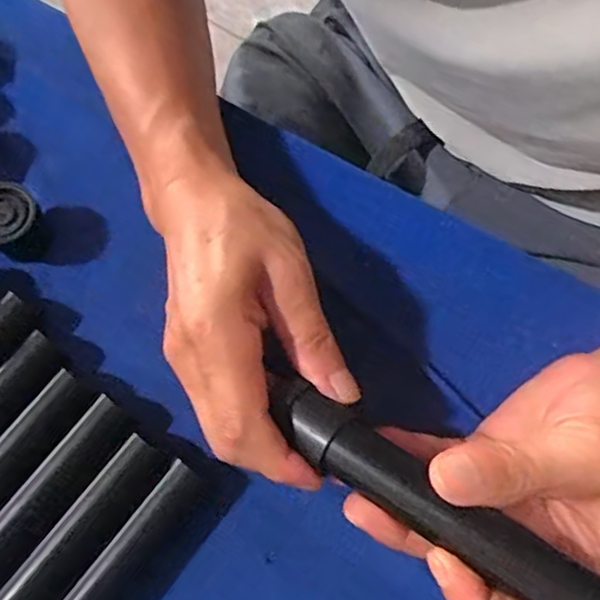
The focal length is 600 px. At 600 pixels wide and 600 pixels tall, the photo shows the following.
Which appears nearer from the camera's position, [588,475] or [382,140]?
[588,475]

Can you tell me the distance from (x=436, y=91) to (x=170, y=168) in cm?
16.5

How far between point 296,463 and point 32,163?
0.784 feet

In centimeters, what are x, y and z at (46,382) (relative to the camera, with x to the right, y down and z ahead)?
(-12.7, 4.1, 28.8)

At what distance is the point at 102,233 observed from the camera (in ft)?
1.109

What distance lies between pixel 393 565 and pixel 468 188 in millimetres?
254

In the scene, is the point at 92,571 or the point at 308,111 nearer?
the point at 92,571

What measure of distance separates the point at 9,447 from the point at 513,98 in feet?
1.011

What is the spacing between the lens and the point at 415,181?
447 millimetres

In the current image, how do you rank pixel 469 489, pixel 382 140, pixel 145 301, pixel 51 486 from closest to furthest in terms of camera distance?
pixel 469 489, pixel 51 486, pixel 145 301, pixel 382 140

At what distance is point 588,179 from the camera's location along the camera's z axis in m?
0.380

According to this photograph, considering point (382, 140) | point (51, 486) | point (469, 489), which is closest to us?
point (469, 489)

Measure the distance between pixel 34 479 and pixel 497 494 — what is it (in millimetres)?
206

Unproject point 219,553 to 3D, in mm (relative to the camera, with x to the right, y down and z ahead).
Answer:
(-40, 124, 285)

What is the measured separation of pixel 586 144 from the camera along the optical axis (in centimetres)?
33.5

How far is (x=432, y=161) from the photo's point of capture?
42.5cm

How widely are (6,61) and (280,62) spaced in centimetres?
20.3

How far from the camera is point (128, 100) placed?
0.307 m

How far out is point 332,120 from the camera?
44.9cm

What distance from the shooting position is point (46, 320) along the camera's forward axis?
305 millimetres

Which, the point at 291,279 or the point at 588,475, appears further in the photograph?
the point at 291,279

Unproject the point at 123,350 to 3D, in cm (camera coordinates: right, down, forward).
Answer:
(-9.6, 2.7, 31.4)

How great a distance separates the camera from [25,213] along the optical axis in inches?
11.99
